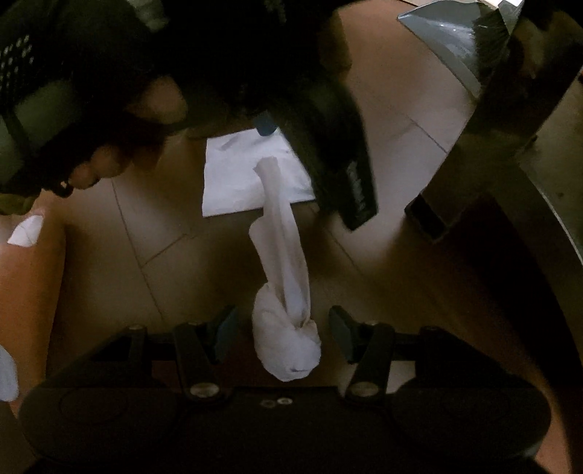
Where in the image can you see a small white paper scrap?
(27, 232)

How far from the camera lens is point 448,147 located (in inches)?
8.02

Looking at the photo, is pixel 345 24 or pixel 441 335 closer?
pixel 441 335

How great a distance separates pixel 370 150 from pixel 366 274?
0.346 feet

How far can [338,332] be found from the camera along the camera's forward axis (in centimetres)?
11.6

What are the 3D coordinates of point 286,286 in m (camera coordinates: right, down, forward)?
(0.000, 0.019, 0.136)

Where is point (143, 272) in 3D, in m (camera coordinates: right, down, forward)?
(-0.120, 0.020, 0.203)

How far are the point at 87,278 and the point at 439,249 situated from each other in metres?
0.310

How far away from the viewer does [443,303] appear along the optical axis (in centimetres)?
16.9

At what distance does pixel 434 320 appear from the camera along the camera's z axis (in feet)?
0.546

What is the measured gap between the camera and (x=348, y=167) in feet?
0.347

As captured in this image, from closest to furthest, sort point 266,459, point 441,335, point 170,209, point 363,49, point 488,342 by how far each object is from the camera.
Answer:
point 266,459
point 441,335
point 488,342
point 170,209
point 363,49

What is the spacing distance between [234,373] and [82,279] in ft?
0.584

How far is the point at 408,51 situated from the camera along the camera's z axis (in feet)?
0.811

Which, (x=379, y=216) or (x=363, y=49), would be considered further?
(x=363, y=49)

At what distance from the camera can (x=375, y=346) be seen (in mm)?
78

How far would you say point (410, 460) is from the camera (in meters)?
0.033

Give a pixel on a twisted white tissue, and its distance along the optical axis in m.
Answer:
(284,292), 0.136 m

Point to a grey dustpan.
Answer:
[448,40]

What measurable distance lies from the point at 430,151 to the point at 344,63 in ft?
0.459
